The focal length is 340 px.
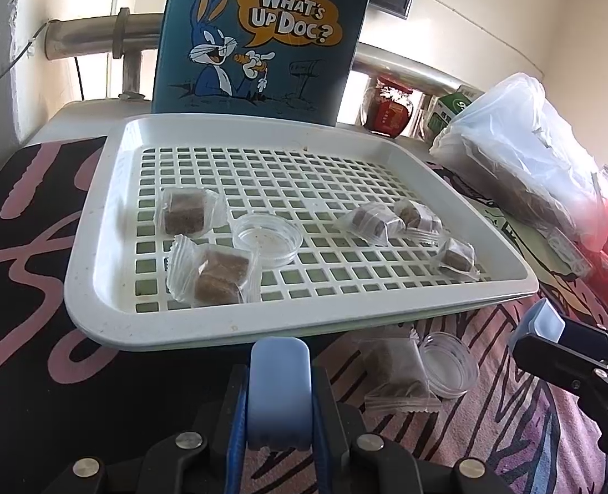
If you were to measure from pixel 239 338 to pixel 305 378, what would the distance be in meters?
0.031

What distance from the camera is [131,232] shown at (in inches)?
7.31

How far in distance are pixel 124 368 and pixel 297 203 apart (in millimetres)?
173

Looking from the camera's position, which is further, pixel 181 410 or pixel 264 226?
pixel 264 226

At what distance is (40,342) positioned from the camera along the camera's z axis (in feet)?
0.402

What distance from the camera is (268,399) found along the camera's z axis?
98mm

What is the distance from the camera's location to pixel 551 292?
0.297m

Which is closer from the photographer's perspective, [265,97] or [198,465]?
[198,465]

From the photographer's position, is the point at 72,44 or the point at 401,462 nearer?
the point at 401,462

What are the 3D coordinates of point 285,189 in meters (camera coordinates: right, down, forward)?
(-0.015, -0.047, 0.275)

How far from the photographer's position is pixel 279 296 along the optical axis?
0.578ft

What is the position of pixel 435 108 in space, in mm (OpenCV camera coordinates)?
(246, -262, 566)

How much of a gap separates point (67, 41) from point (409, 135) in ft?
1.996

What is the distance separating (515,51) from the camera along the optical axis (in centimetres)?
174.7

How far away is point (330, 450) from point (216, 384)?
8.1 cm

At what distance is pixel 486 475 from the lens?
0.058 meters

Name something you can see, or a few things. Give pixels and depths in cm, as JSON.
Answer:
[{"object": "white perforated plastic tray", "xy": [384, 315], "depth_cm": 14.9}]

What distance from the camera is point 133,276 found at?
0.160 metres
